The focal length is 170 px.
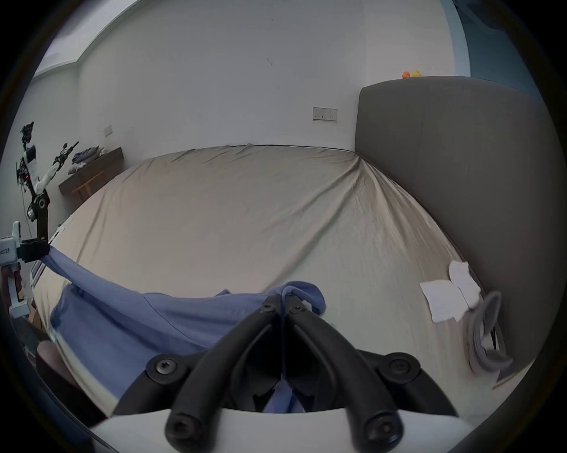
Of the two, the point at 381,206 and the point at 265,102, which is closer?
the point at 381,206

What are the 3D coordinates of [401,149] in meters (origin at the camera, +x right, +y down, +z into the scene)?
(0.501, -0.328, 0.548)

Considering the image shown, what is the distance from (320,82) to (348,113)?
30.6 cm

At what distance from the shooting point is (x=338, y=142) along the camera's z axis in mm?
1130

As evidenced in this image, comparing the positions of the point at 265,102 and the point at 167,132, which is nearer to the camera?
the point at 265,102

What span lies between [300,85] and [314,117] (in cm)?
26.0

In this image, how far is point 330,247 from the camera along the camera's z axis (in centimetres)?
34.6

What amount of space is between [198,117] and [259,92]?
0.506 m

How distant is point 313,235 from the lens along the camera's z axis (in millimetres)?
377

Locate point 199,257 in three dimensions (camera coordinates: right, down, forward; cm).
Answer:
(-17.9, 6.5, 32.4)

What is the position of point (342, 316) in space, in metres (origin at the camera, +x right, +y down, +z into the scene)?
(0.093, 0.142, 0.229)

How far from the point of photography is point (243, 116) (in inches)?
40.51

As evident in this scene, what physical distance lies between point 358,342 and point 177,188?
2.519ft

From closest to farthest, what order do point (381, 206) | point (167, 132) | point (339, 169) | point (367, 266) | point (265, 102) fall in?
point (367, 266)
point (381, 206)
point (339, 169)
point (265, 102)
point (167, 132)

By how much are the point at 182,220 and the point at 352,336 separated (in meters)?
0.490

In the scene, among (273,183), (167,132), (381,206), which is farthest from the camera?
(167,132)

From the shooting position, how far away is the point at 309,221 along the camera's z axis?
41.6cm

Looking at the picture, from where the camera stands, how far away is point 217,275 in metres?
0.291

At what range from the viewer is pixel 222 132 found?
110.6 cm

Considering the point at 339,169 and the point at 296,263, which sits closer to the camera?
the point at 296,263

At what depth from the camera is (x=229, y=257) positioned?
0.326m

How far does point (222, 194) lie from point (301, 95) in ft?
3.108

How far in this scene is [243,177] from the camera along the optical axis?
0.645 meters
